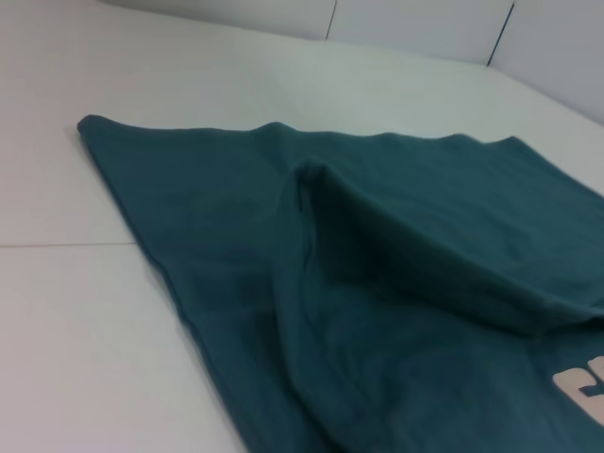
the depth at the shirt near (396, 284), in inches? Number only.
14.2
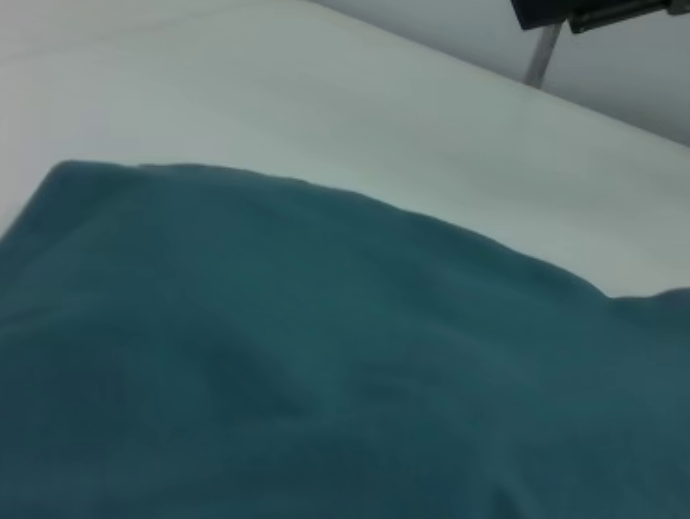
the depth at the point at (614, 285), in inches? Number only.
19.6
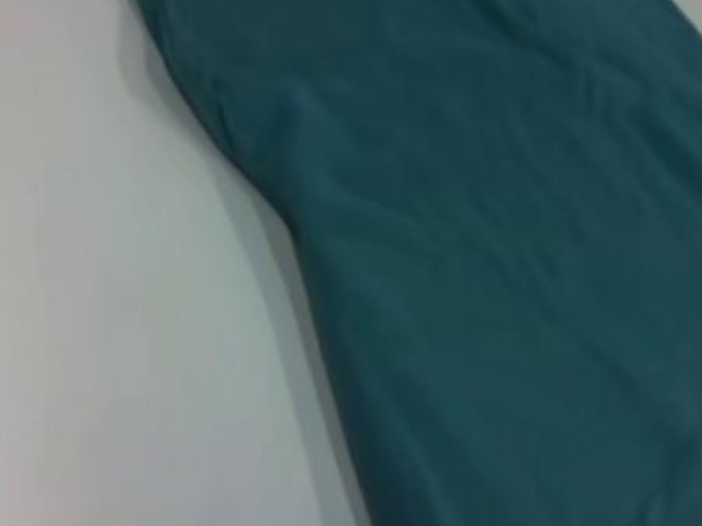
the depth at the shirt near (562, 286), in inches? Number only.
14.4
